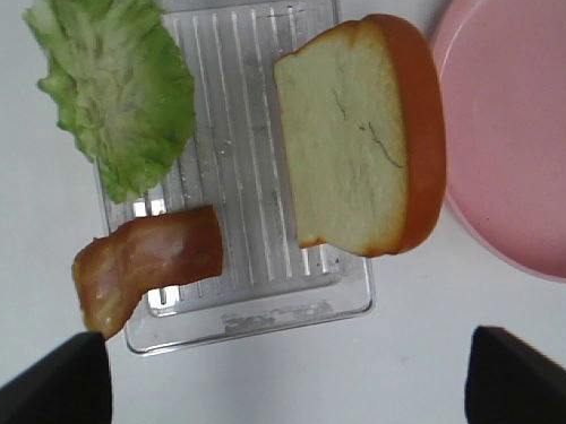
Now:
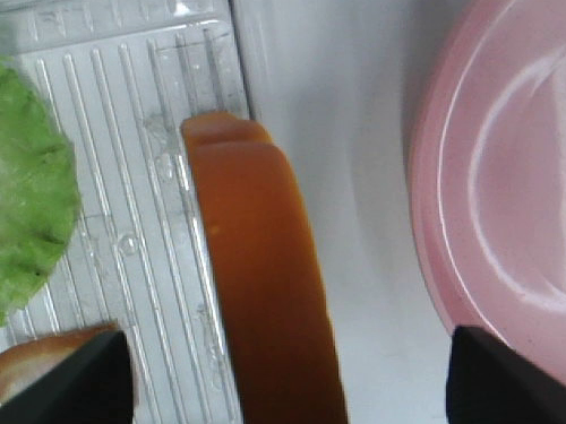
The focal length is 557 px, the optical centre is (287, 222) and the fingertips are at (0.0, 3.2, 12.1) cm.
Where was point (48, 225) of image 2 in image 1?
[172, 131]
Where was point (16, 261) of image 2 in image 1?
[151, 153]
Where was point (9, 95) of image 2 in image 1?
[158, 38]
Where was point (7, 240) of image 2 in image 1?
[149, 136]
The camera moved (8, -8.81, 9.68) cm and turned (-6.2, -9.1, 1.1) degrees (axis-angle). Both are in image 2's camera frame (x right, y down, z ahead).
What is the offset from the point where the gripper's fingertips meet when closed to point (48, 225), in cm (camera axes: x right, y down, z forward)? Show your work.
Same point in image 1: (172, 131)
Lens distortion: small
Corrected for the turn = (172, 131) rotated by (6.2, 9.1, -1.1) degrees = (258, 72)
Shift in x = 258 - 48 = 210 px
Pixels from centre = 258 - 287 = -29 px
Depth = (focal length * move right - pixels from centre * move ahead) / shift = (557 * 8 - (-29) * 9.68) / 210 = (4456 - (-280.72)) / 210 = 4736.72 / 210 = 22.6 cm
Right of the camera = (x - centre x) * depth / focal length = (48 - 287) * 22.6 / 557 = -9.7 cm
Down from the camera = (y - centre y) * depth / focal length = (225 - 222) * 22.6 / 557 = 0.1 cm
From the fingertips = (right, down, depth) - fingertips = (-9.7, 0.1, 22.6) - (0.0, 3.2, 12.1) = (-9.7, -3.1, 10.5) cm
Between the fingers? no
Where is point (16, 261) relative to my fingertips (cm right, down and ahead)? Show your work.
Same point in image 1: (151, 153)
Lens distortion: small
Corrected for the turn = (151, 153) rotated by (6.2, 9.1, -1.1) degrees = (239, 95)
Shift in x = 239 - 16 = 223 px
Pixels from centre = 239 - 287 = -48 px
Depth = (focal length * move right - pixels from centre * move ahead) / shift = (557 * 8 - (-48) * 9.68) / 223 = (4456 - (-464.64)) / 223 = 4920.64 / 223 = 22.1 cm
Right of the camera = (x - centre x) * depth / focal length = (16 - 287) * 22.1 / 557 = -10.8 cm
Down from the camera = (y - centre y) * depth / focal length = (261 - 222) * 22.1 / 557 = 1.5 cm
From the fingertips = (right, down, depth) - fingertips = (-10.8, 1.5, 22.1) - (0.0, 3.2, 12.1) = (-10.8, -1.7, 10.0) cm
Between the fingers? no
